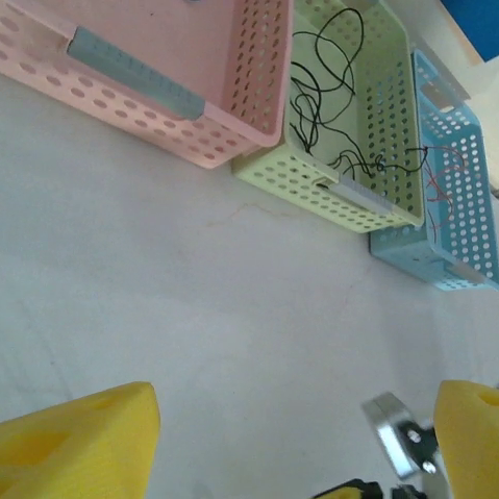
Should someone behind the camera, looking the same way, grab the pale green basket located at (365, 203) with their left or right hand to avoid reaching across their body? right
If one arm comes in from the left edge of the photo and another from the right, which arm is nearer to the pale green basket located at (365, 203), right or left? right
